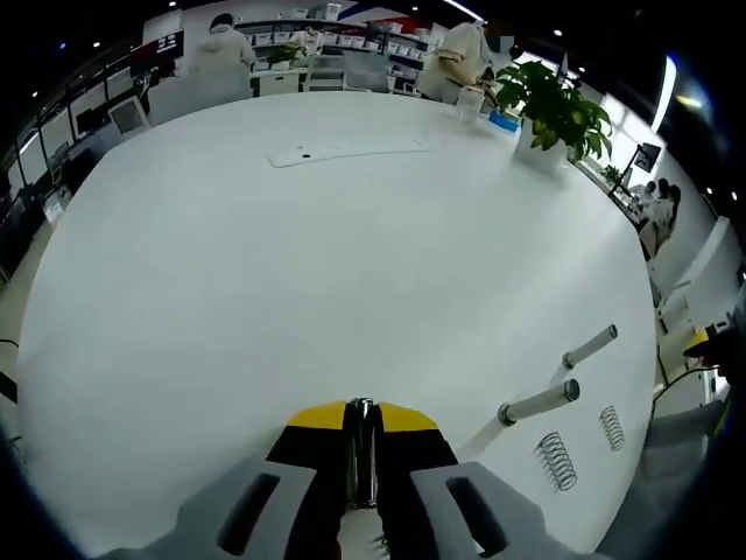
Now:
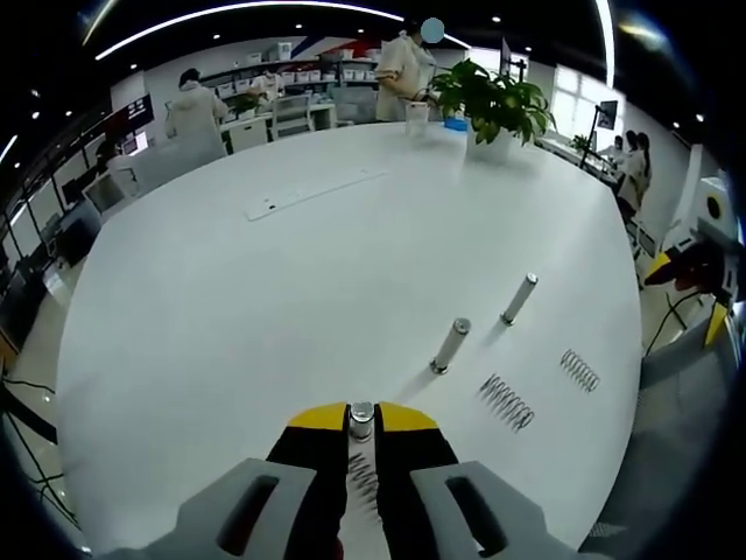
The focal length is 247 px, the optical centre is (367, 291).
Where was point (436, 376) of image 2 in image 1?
[503, 427]
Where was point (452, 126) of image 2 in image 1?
[498, 122]
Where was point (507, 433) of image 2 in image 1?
[550, 492]
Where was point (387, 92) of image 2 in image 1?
[439, 73]
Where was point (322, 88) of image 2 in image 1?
[362, 55]
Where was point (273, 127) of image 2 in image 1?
[305, 82]
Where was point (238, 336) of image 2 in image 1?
[240, 335]
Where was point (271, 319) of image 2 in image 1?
[293, 316]
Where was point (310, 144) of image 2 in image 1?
[353, 101]
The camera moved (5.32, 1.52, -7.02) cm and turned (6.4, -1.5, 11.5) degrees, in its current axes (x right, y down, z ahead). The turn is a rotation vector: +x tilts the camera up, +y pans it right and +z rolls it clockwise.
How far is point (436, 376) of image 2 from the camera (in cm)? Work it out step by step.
In image 1: (503, 427)
Lens distortion: too large to triangulate
Depth by eye ~ 18.2 cm
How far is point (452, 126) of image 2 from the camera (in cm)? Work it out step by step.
In image 1: (498, 122)
Lens distortion: too large to triangulate
Depth by eye ~ 107.5 cm
